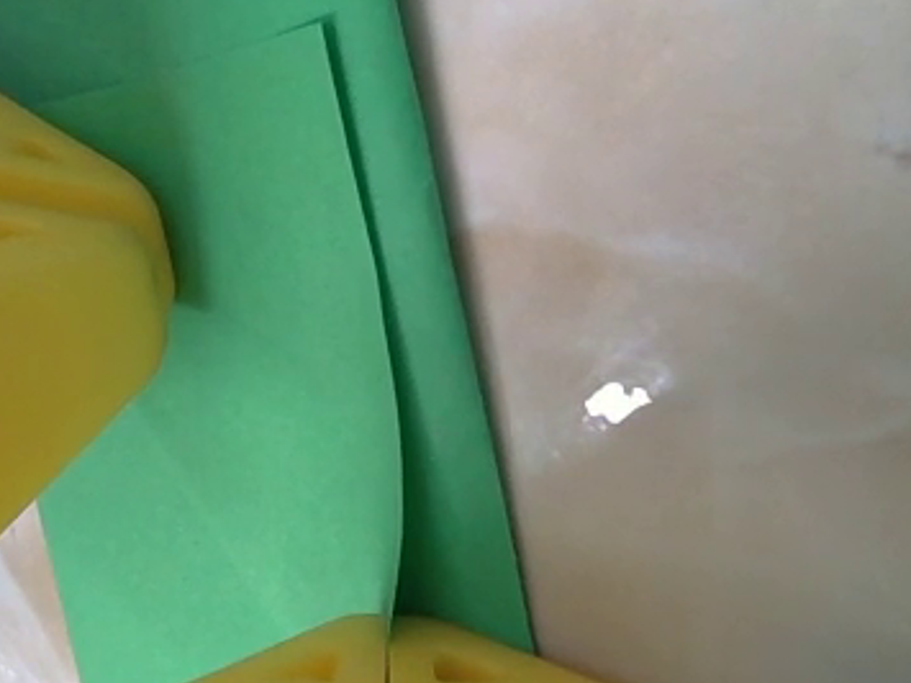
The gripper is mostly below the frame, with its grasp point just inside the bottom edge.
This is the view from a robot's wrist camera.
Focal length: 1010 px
Lateral offset direction of the green paper at (224,522) relative to the TCP: left or right? I'm going with left.
How far ahead of the fingertips is the green paper at (224,522), measured along the gripper's pointing direction? 0.016 metres more.
In the wrist camera, up or down from the end effector centerline, how far is the green paper at (224,522)? I'd say 0.004 metres up.
